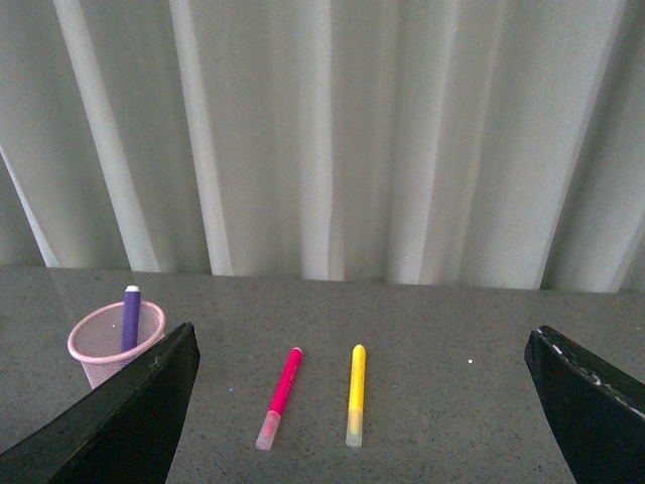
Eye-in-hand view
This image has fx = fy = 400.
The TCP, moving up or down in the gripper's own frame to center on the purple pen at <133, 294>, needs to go 16.0 centimetres down.
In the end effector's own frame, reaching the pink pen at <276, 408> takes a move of 5.7 centimetres to the left, 28.6 centimetres down and 20.2 centimetres forward.
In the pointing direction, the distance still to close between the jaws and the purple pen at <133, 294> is 22.9 centimetres.
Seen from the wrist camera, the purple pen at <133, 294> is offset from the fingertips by 18.8 centimetres to the left.
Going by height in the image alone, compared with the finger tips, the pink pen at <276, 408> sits lower.
